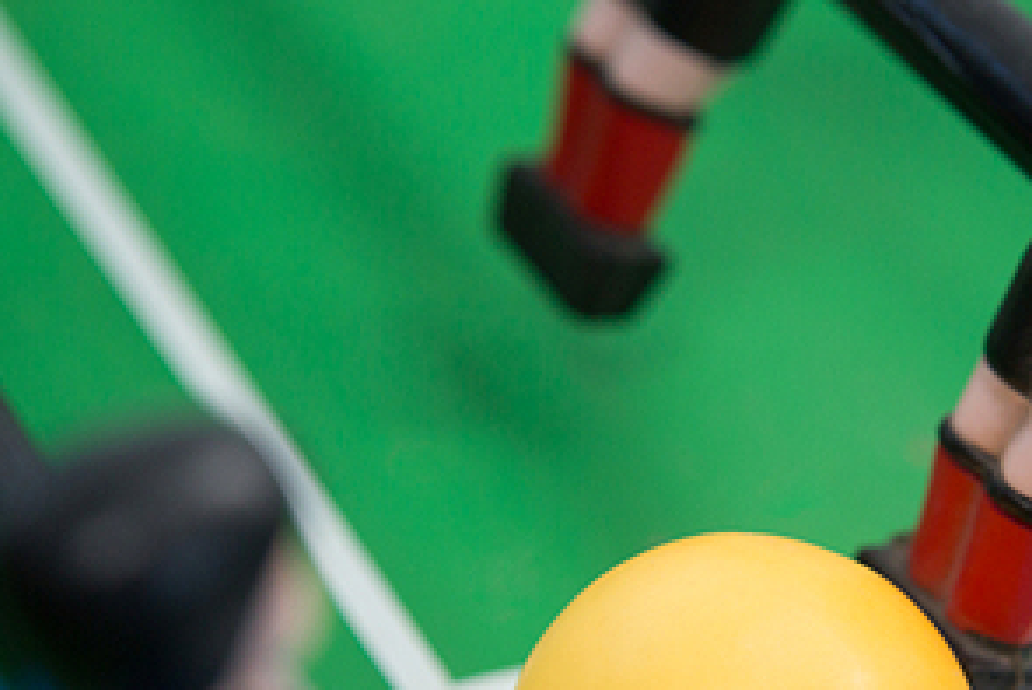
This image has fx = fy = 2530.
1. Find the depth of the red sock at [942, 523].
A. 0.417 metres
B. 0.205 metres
B
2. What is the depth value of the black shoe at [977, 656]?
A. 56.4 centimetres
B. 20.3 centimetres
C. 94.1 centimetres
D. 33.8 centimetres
B
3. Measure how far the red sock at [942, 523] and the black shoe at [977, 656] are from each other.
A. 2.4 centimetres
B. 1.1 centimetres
B
